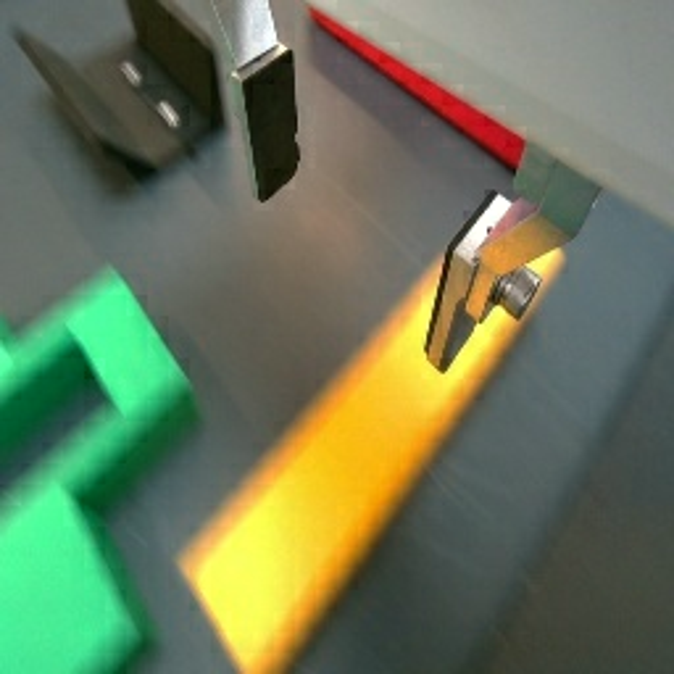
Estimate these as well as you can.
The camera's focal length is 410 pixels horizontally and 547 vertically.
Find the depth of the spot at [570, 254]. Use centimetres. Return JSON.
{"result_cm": 25.3}
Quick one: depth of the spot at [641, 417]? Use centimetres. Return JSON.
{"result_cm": 19.1}
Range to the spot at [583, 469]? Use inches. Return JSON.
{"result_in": 7.8}
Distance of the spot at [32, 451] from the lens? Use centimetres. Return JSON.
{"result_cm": 19.5}
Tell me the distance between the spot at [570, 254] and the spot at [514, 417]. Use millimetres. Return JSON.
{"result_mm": 99}
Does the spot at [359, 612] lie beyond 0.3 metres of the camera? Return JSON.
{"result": false}
